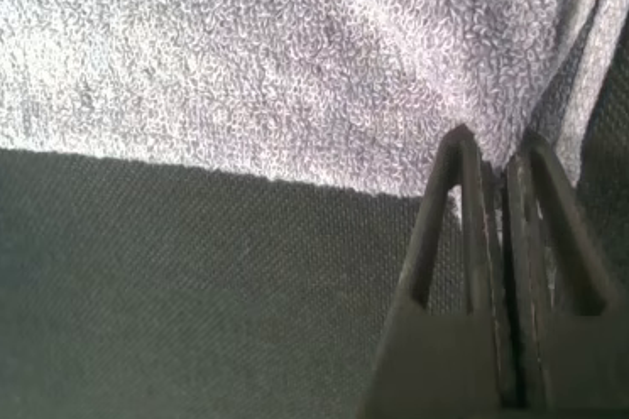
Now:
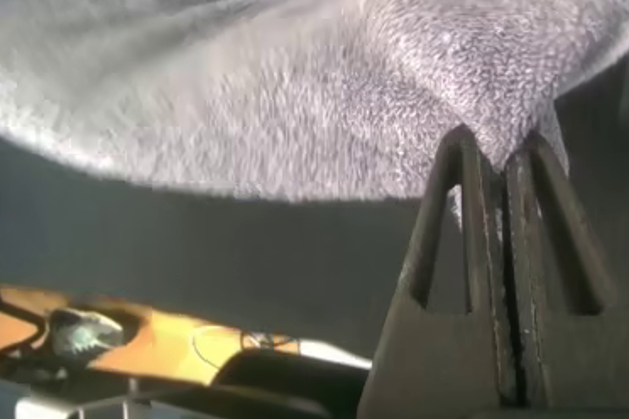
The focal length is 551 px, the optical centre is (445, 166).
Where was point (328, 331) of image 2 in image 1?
out of view
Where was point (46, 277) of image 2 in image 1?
out of view
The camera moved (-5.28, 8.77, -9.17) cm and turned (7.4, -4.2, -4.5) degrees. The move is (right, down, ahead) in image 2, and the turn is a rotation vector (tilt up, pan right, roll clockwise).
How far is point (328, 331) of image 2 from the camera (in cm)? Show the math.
In image 1: out of view, so can't triangulate
Estimated depth ≈ 32.2 cm
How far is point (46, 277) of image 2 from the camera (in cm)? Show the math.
In image 1: out of view, so can't triangulate
Estimated depth ≈ 39.6 cm
